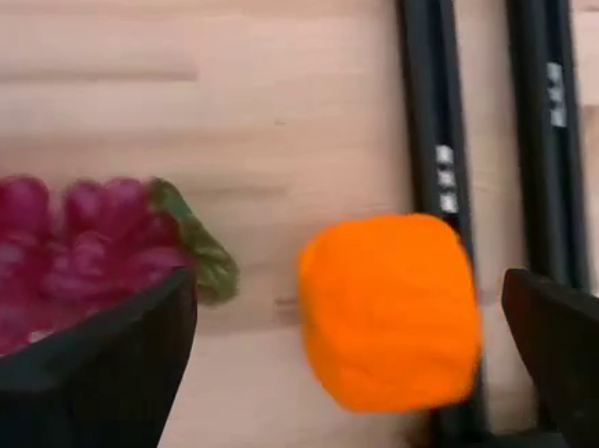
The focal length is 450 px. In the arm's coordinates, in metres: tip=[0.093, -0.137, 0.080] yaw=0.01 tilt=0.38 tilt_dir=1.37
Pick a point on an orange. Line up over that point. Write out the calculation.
Orange: pixel (388, 308)
Spot straight below the gripper: (329, 258)
Offset right in the image ≈ 0.021 m
Offset up in the image ≈ -0.018 m
Image right, in the arm's axes = (cos(yaw), sin(yaw)) = (cos(0.01), sin(0.01)) = (1.000, 0.010)
Image up, in the arm's axes = (-sin(yaw), cos(yaw)) = (-0.010, 1.000)
Move = offset right * image right + offset up * image up = 0.021 * (1.000, 0.010) + (-0.018) * (-0.010, 1.000) = (0.021, -0.018) m
Target = tip + move = (0.093, -0.137) + (0.021, -0.018) = (0.114, -0.155) m
Length of the move = sqrt(0.021^2 + (-0.018)^2) = 0.028 m
Lined up before moving (within 0.02 m)? 0.028 >= 0.02, so no
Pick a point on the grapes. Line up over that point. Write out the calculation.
Grapes: pixel (3, 235)
Spot straight below the gripper: (329, 258)
Offset right in the image ≈ -0.117 m
Offset up in the image ≈ 0.009 m
Image right, in the arm's axes = (cos(yaw), sin(yaw)) = (cos(0.01), sin(0.01)) = (1.000, 0.010)
Image up, in the arm's axes = (-sin(yaw), cos(yaw)) = (-0.010, 1.000)
Move = offset right * image right + offset up * image up = -0.117 * (1.000, 0.010) + 0.009 * (-0.010, 1.000) = (-0.117, 0.008) m
Target = tip + move = (0.093, -0.137) + (-0.117, 0.008) = (-0.024, -0.129) m
Length of the move = sqrt((-0.117)^2 + 0.008^2) = 0.117 m
Lined up before moving (within 0.02 m)? 0.117 >= 0.02, so no
